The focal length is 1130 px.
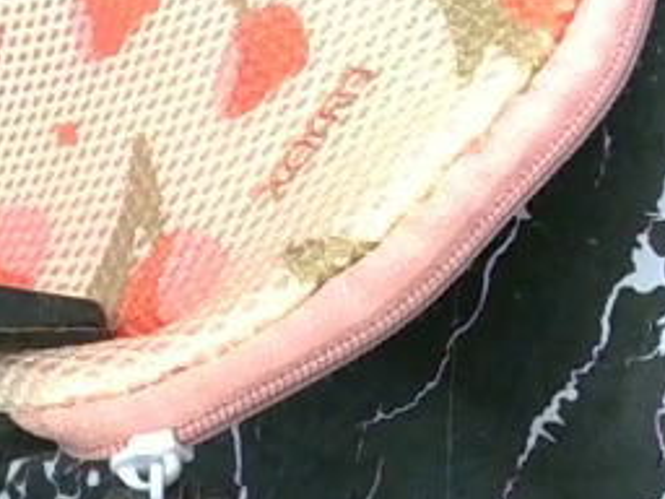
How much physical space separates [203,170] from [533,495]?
114mm

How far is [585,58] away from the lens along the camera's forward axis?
13.7 cm

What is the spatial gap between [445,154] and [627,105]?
0.387ft

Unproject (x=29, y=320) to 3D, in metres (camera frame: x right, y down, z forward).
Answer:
(-0.040, 0.009, 0.147)

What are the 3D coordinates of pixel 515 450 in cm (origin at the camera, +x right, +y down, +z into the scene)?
(3.8, 4.3, 24.0)

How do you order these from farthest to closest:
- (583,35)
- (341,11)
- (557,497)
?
1. (557,497)
2. (341,11)
3. (583,35)

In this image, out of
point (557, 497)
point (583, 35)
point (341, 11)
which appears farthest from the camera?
point (557, 497)

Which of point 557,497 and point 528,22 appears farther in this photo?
point 557,497

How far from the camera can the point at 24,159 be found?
0.186m

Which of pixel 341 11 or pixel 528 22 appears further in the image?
pixel 341 11

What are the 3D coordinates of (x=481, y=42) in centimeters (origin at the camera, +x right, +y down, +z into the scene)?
(1.8, -2.5, 14.4)

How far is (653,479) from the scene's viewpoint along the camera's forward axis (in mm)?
229

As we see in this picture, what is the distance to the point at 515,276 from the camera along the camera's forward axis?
0.812 feet

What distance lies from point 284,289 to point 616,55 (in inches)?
1.91

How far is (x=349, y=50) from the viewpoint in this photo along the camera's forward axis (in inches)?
6.30

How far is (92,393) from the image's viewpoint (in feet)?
0.455

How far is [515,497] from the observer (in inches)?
9.39

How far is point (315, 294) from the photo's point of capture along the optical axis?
136mm

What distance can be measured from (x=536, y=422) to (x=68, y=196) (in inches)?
4.49

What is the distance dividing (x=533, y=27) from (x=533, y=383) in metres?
0.116

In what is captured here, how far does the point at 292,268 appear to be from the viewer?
140 millimetres

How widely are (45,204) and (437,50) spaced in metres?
0.070

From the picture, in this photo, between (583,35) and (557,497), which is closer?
(583,35)
